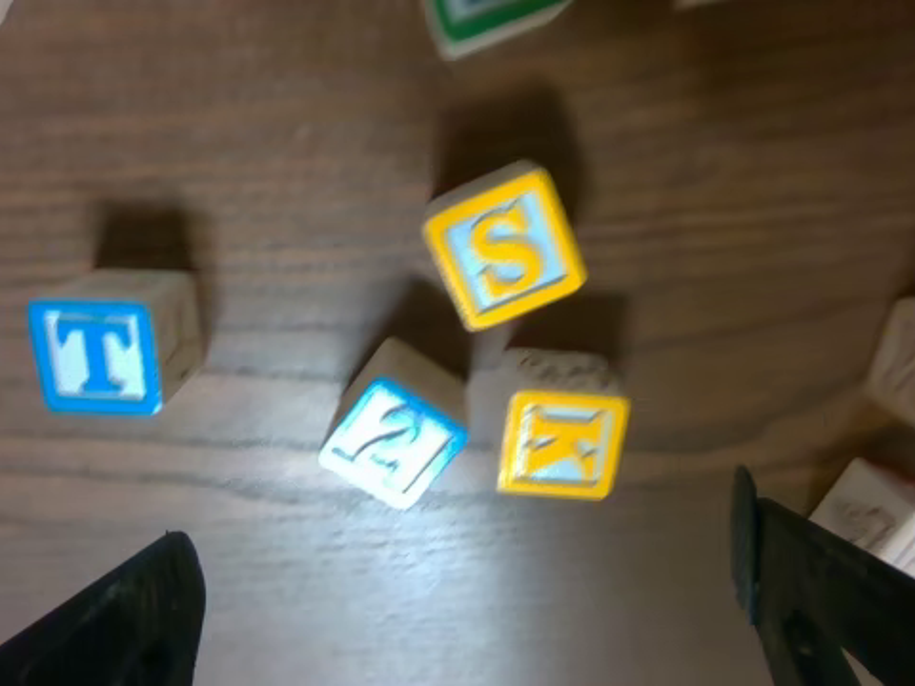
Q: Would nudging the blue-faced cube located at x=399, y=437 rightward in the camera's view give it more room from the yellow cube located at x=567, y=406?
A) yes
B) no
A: B
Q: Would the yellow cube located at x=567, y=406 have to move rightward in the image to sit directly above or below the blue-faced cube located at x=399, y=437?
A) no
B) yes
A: A
